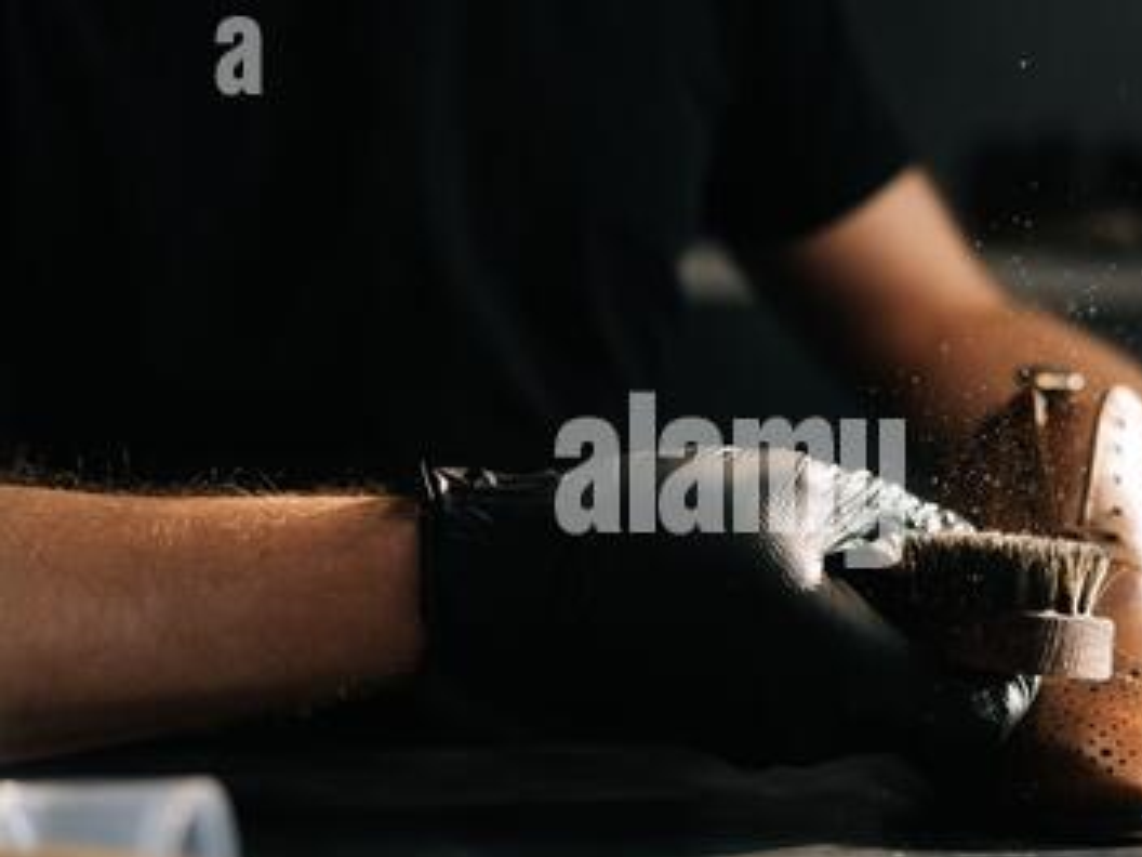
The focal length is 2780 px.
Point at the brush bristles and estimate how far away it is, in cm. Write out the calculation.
Location: (1000, 572)
Endpoints: (897, 569), (1107, 576)
Apparent size = sqrt((1107 - 897)**2 + (576 - 569)**2) = 210 px
Real size ~ 6.4 cm
Depth = focal length * real size / apparent size = 2780 * 6.4 / 210 = 84.7 cm
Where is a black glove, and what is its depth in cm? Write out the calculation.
Location: (695, 611)
Endpoints: (423, 559), (1033, 683)
Apparent size = sqrt((1033 - 423)**2 + (683 - 559)**2) = 622 px
Real size ~ 19.1 cm
Depth = focal length * real size / apparent size = 2780 * 19.1 / 622 = 85.4 cm
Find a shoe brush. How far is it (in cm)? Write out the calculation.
Location: (1000, 602)
Endpoints: (858, 572), (1114, 628)
Apparent size = sqrt((1114 - 858)**2 + (628 - 572)**2) = 262 px
Real size ~ 8.0 cm
Depth = focal length * real size / apparent size = 2780 * 8.0 / 262 = 84.9 cm
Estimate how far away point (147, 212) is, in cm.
126.0
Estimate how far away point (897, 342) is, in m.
1.412
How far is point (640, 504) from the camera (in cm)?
84.3
